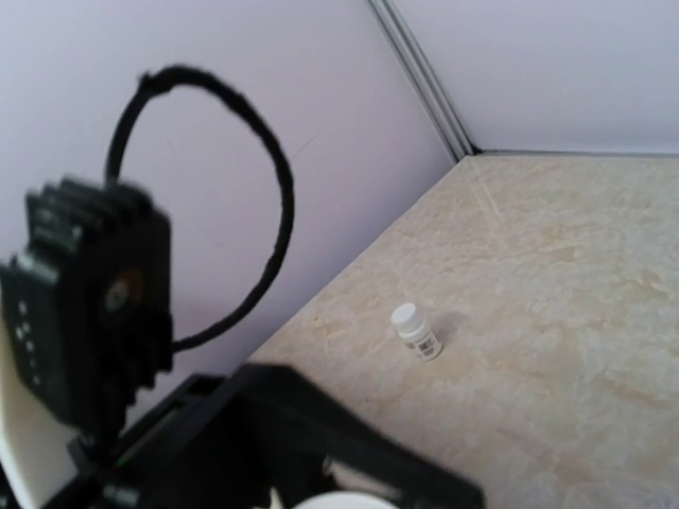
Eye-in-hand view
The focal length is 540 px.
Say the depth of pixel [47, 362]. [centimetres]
10 centimetres

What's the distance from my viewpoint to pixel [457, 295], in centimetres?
62 centimetres

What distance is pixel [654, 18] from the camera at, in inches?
20 inches

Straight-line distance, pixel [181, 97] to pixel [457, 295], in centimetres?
45 centimetres

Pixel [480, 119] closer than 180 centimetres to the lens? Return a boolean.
true

